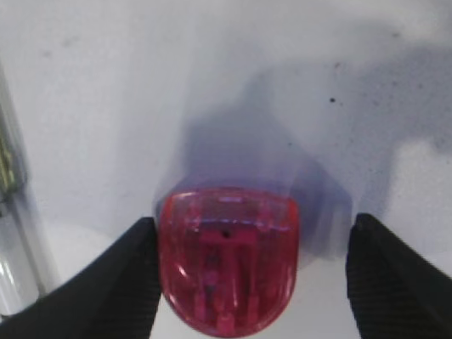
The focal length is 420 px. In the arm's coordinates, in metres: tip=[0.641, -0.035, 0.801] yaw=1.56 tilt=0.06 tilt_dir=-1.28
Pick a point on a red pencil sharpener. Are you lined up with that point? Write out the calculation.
Red pencil sharpener: pixel (228, 262)
Going straight down, the gripper lands at: (250, 227)
Error right in the image ≈ -0.005 m
Error up in the image ≈ -0.001 m
Image right, in the arm's axes = (cos(yaw), sin(yaw)) = (cos(1.56), sin(1.56)) = (0.011, 1.000)
Image up, in the arm's axes = (-sin(yaw), cos(yaw)) = (-1.000, 0.011)
Move = error right · image right + error up · image up = -0.005 · (0.011, 1.000) + (-0.001) · (-1.000, 0.011) = (0.001, -0.005) m
New position = tip + move = (0.641, -0.035) + (0.001, -0.005) = (0.642, -0.040) m
Length of the move = √(0.001² + (-0.005)²) = 0.005 m
Lined up (within 0.02 m)? 0.005 < 0.02, so yes
